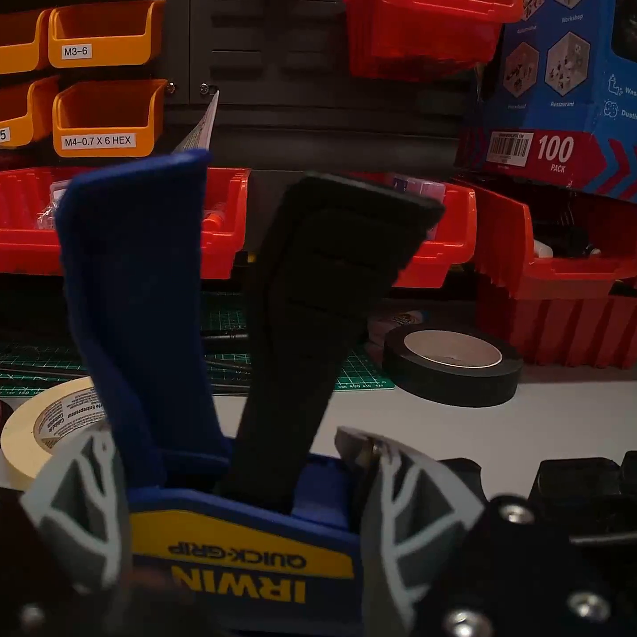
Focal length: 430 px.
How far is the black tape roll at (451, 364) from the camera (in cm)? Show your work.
True size ~ 10.3 cm
Edges: (383, 355), (520, 373)
Size in the image = sqrt((520 - 383)**2 + (373 - 355)**2) = 138 px
Distance from the camera = focal length * true size / size in the image = 430 * 10.3 / 138 = 32.1 cm
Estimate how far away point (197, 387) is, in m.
0.10
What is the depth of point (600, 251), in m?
0.29
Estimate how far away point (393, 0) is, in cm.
25.5
